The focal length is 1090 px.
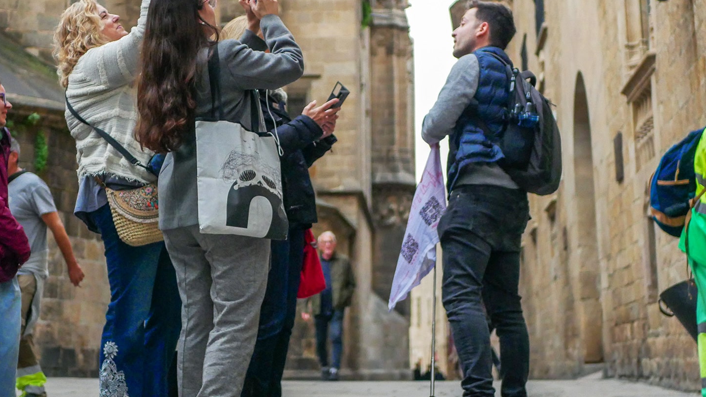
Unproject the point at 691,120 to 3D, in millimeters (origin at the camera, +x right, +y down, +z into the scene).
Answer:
(2804, -649, 9063)

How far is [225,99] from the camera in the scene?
3941 mm

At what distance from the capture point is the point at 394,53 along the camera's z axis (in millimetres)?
33597

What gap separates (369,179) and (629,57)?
16.9m

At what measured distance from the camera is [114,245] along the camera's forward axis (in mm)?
4520

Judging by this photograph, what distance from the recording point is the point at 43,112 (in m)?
15.0

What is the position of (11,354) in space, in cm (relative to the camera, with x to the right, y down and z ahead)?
(-162, 74, 512)

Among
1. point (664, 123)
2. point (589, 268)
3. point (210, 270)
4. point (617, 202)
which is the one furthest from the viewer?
point (589, 268)

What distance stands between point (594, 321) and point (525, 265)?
10.8m

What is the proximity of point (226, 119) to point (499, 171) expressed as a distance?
55.3 inches

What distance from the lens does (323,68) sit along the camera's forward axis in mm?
23980

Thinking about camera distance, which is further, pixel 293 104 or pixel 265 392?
pixel 293 104

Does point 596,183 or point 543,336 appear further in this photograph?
point 543,336

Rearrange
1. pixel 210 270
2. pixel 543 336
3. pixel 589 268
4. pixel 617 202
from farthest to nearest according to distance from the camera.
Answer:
pixel 543 336 > pixel 589 268 > pixel 617 202 > pixel 210 270

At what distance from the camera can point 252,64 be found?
391 cm

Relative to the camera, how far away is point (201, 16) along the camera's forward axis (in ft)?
13.2

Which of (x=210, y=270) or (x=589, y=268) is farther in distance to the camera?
(x=589, y=268)

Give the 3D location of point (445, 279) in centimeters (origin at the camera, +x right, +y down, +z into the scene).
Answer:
(40, 36, 477)

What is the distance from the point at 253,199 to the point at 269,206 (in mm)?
77

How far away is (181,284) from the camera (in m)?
4.00

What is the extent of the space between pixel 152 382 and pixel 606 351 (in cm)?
1145

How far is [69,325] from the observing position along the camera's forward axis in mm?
14920

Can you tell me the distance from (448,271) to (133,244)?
4.48ft
